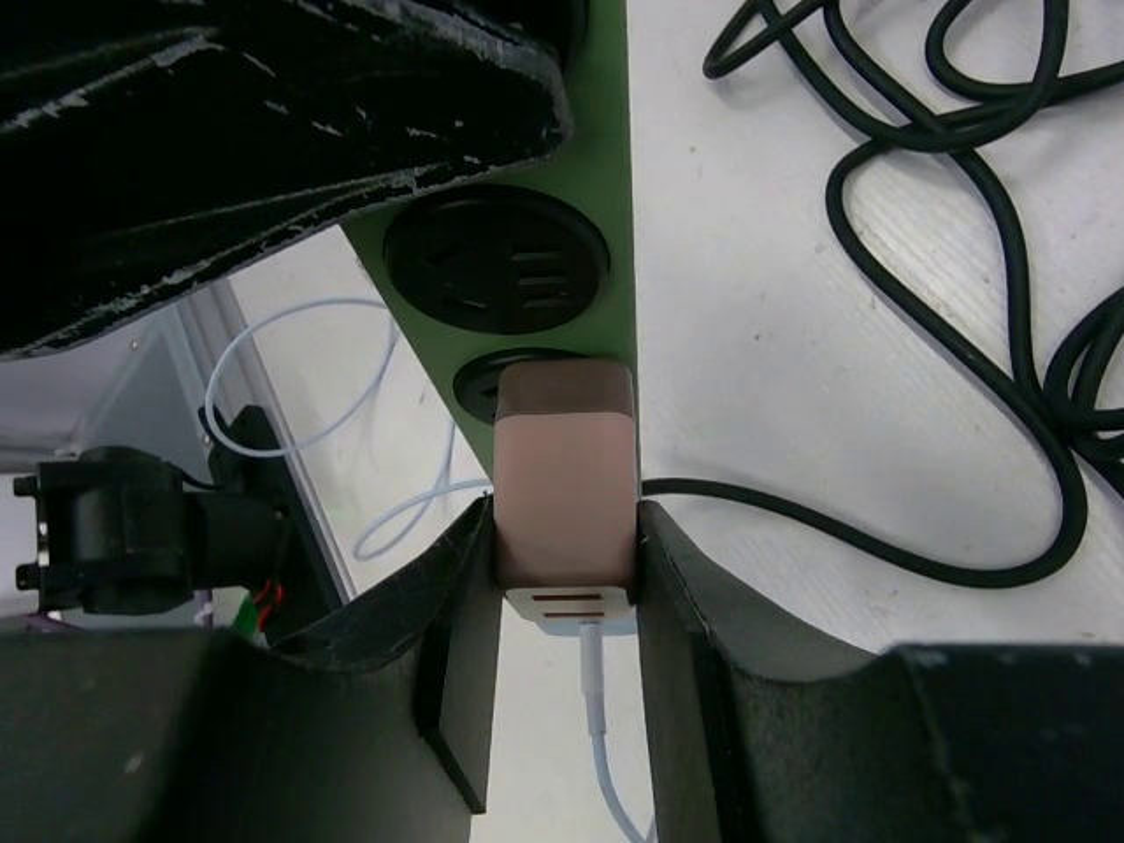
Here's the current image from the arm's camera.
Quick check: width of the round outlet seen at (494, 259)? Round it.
3 centimetres

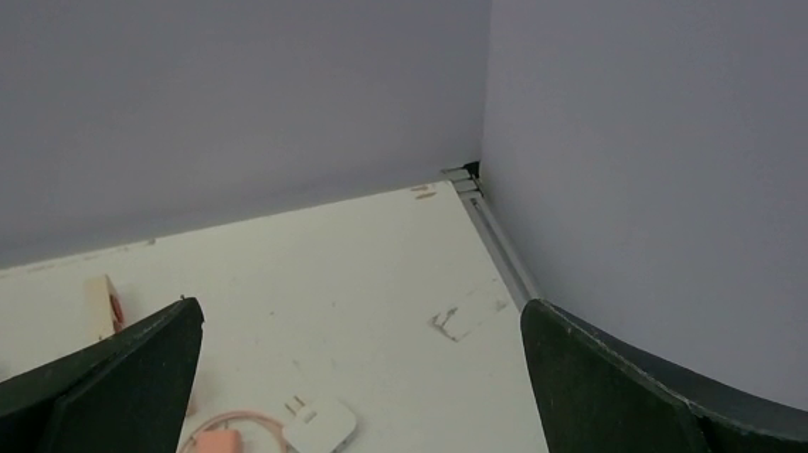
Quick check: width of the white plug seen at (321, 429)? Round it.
6 centimetres

